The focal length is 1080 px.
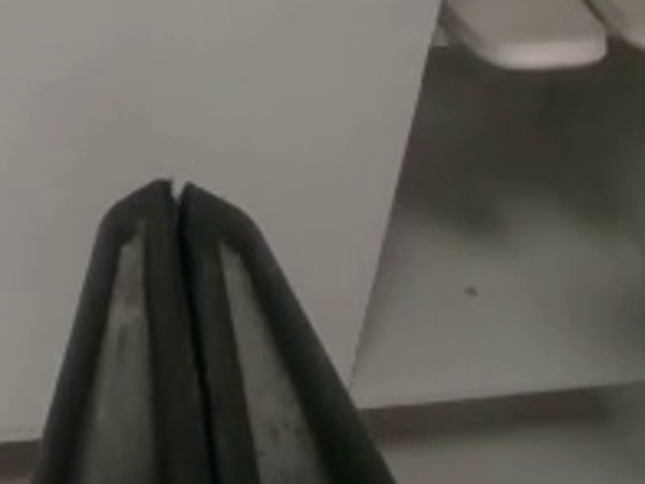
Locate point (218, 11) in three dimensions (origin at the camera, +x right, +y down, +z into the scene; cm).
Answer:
(-4.3, -9.3, 44.1)

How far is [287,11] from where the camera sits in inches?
17.83

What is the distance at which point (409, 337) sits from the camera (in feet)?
2.300

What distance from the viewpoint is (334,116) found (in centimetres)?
49.7

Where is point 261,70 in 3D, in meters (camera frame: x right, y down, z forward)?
(-0.027, -0.073, 0.467)

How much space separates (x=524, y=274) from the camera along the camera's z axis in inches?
29.92

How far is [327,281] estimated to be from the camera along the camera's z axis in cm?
56.4

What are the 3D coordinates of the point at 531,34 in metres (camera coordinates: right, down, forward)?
(0.095, -0.098, 0.547)

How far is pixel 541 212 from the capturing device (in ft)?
2.655

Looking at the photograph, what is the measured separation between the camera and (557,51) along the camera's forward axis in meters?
0.543

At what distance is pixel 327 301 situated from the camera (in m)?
0.571

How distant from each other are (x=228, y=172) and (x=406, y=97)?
86 millimetres

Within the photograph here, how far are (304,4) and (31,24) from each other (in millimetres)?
113

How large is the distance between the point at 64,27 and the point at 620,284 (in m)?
0.468

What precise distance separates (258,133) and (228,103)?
0.023m

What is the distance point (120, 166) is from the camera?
0.473 meters
